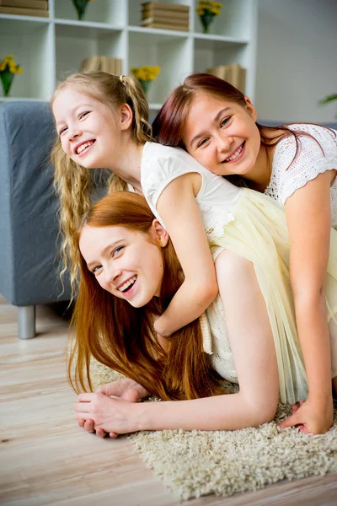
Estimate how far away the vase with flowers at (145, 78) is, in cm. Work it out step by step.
Edge pixels: (130, 71), (160, 71)
Physical size ~ 18.8 cm
Size in the image = 160 - 130 = 30 px
Focal length ~ 570 px
Distance from the camera = focal length * physical size / size in the image = 570 * 18.8 / 30 = 357.2 cm
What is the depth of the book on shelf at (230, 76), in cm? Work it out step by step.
Edge pixels: (206, 69), (245, 91)
Physical size ~ 29.4 cm
Size in the image = sqrt((245 - 206)**2 + (91 - 69)**2) = 45 px
Distance from the camera = focal length * physical size / size in the image = 570 * 29.4 / 45 = 372.4 cm
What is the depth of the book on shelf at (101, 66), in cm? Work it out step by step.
Edge pixels: (81, 62), (121, 66)
Physical size ~ 24.7 cm
Size in the image = sqrt((121 - 81)**2 + (66 - 62)**2) = 40 px
Distance from the camera = focal length * physical size / size in the image = 570 * 24.7 / 40 = 352.0 cm
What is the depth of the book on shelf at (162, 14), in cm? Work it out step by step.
Edge pixels: (140, 13), (189, 19)
Physical size ~ 30.6 cm
Size in the image = sqrt((189 - 140)**2 + (19 - 13)**2) = 49 px
Distance from the camera = focal length * physical size / size in the image = 570 * 30.6 / 49 = 356.0 cm
